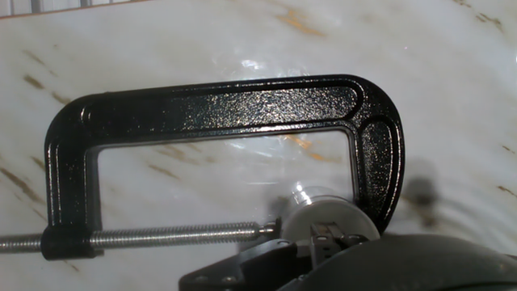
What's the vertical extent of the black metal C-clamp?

2.6 cm

